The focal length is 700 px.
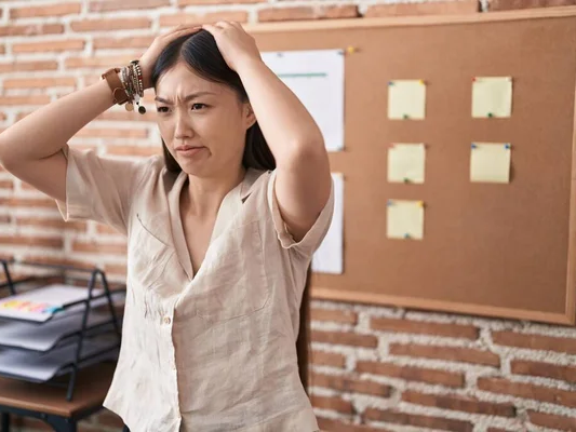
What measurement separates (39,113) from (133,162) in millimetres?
230

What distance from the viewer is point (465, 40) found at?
189cm

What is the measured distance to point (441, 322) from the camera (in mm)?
2015

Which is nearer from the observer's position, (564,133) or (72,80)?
(564,133)

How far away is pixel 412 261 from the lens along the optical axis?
2022 millimetres

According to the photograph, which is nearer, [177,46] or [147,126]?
[177,46]

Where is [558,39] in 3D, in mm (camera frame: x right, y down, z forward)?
(690, -451, 1800)

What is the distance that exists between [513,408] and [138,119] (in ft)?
4.80

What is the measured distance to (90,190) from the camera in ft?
4.74

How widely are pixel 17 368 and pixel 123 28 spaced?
1123 millimetres

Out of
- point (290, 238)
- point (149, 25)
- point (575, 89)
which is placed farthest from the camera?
point (149, 25)

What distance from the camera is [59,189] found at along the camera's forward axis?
1449mm

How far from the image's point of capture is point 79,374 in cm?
211

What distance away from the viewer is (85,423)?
8.24ft

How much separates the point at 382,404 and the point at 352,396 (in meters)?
0.09

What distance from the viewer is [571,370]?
1.89 meters

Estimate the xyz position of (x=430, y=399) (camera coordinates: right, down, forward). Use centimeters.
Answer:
(42, 53, 205)

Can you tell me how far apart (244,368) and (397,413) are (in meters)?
0.93

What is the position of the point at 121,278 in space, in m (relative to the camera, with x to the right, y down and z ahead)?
(-0.57, 0.21, 2.41)

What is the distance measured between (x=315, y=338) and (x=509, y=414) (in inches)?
23.6

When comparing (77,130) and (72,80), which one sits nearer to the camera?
(77,130)

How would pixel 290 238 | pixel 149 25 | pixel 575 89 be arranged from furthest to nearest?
pixel 149 25, pixel 575 89, pixel 290 238

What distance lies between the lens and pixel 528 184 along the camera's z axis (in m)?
1.88
